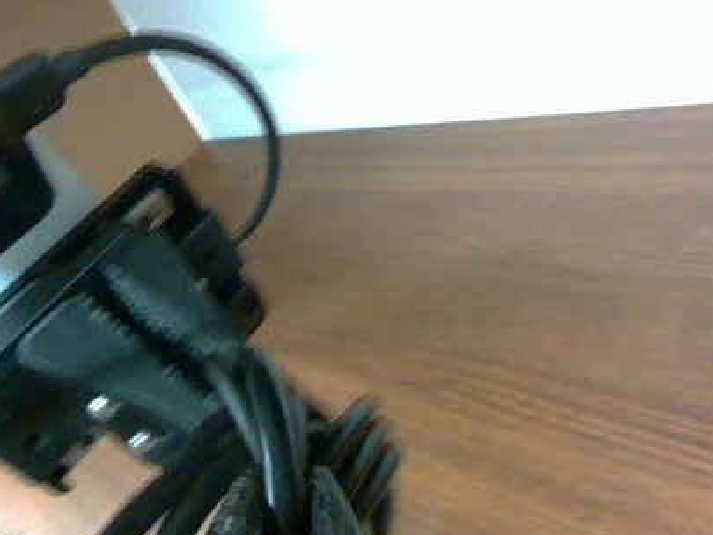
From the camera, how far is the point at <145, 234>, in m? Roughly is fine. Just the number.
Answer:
0.16
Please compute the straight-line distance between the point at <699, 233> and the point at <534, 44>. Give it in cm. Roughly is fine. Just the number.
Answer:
30
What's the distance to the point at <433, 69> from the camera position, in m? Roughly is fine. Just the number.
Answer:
0.78
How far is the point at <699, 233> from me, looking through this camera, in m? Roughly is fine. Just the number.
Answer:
0.53
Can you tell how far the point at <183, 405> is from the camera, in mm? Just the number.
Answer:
136
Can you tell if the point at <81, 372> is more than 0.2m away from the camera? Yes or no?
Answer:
no
